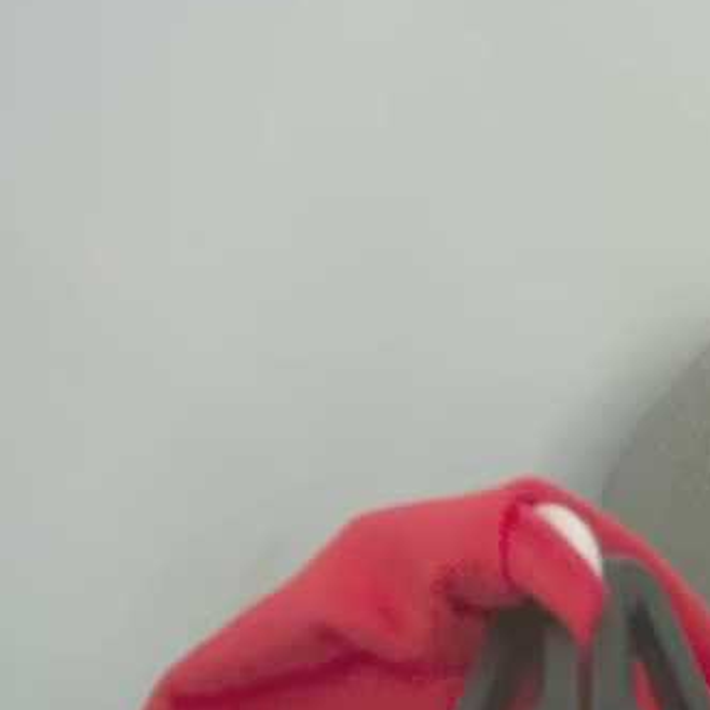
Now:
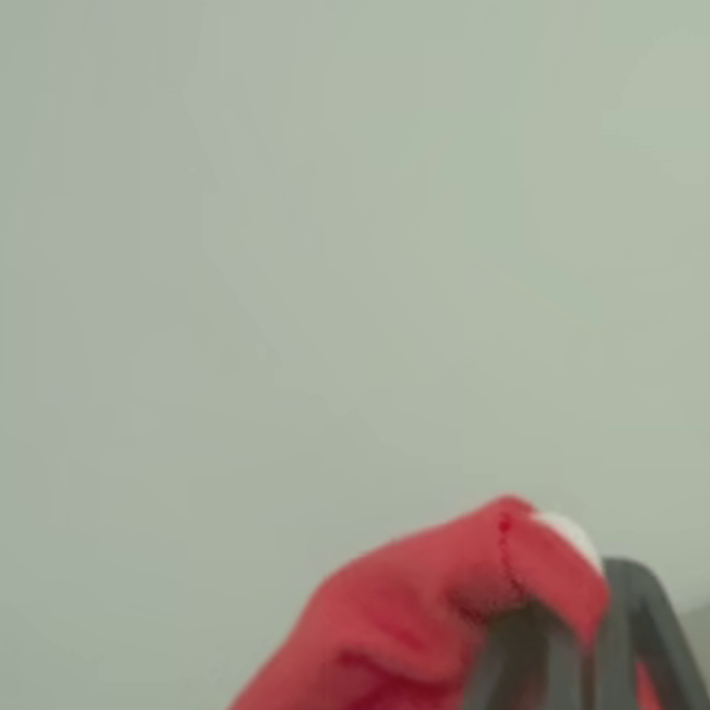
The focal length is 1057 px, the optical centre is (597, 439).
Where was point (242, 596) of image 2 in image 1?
[444, 104]
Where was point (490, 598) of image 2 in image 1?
on the gripper
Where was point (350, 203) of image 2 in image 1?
out of view
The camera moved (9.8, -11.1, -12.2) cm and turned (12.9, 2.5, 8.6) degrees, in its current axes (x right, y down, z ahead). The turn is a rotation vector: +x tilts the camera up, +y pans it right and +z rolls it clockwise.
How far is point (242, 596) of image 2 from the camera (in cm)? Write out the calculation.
Same point in image 1: (444, 104)
Lens distortion: small
With the camera's turn undone = (444, 104) rotated by (-12.9, -2.5, -8.6) degrees = (374, 379)
Disparity in y = 379 - 596 = -217 px
Pixels from centre = 379 - 439 = -60 px
Depth = (focal length × move down - pixels from centre × move ahead) / disparity = (1057 × (-11.1) - (-60) × (-12.2)) / (-217) = (-11732.7 - 732) / (-217) = -12464.7 / (-217) = 57.4 cm
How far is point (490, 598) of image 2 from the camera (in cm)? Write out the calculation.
Same point in image 1: it moves with the camera, so can't triangulate
Estimated depth ≈ 9.4 cm
